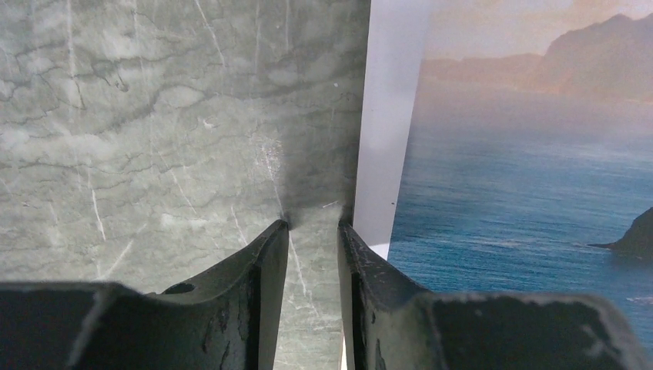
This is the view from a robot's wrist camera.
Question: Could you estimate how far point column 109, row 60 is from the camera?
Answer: 117 mm

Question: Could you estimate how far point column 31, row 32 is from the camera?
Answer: 114 mm

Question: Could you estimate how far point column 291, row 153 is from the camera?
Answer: 132 mm

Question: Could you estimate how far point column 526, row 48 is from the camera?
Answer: 101 mm

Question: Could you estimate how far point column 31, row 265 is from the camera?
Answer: 184 mm

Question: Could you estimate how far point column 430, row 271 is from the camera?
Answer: 157 mm

